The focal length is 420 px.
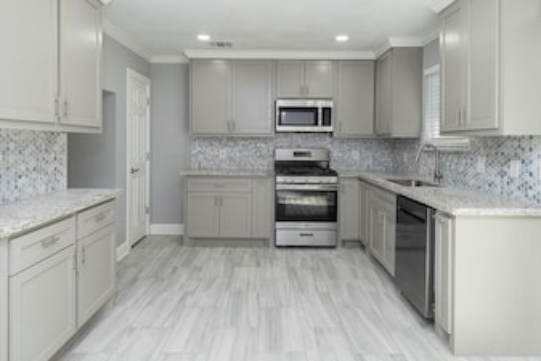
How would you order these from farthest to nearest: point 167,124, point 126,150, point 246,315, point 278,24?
point 167,124, point 126,150, point 278,24, point 246,315

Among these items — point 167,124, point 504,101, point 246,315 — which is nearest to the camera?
point 504,101

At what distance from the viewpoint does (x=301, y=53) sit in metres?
5.29

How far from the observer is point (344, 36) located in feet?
14.7

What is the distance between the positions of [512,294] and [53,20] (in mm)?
3208

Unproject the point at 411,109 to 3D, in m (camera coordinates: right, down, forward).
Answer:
(1.60, -0.81, 4.77)

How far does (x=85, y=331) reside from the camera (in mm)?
2958

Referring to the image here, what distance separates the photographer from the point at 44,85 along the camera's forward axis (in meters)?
2.34

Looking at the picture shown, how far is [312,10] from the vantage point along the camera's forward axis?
358 centimetres

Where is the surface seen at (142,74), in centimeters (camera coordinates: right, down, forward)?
(-163, -136, 529)

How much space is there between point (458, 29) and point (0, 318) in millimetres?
3280

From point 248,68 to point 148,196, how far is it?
7.13 feet

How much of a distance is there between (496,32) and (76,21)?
267 centimetres

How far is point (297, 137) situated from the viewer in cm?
568

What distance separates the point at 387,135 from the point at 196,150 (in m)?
2.53

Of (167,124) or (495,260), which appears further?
(167,124)

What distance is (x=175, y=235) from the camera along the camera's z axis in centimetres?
584

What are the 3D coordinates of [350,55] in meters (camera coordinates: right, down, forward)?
(1.02, -1.60, 5.29)

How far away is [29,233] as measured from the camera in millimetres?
2069

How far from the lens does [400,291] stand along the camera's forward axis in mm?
3670

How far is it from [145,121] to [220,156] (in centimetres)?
110

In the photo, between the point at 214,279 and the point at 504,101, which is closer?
the point at 504,101

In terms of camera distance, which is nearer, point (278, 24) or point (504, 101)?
point (504, 101)
